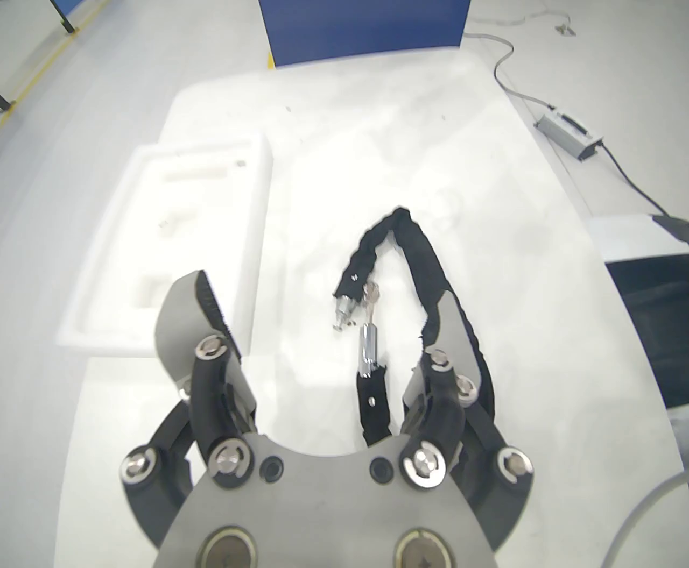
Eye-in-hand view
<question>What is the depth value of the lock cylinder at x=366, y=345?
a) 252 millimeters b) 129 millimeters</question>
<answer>a</answer>
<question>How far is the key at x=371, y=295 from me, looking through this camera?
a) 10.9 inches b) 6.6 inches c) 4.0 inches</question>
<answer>a</answer>
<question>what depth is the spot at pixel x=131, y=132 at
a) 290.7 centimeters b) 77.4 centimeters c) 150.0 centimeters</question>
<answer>c</answer>
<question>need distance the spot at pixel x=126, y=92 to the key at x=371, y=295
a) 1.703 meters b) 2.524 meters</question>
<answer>b</answer>
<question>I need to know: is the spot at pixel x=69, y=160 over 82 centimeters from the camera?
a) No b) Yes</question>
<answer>b</answer>
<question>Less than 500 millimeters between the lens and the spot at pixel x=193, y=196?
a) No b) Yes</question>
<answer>b</answer>
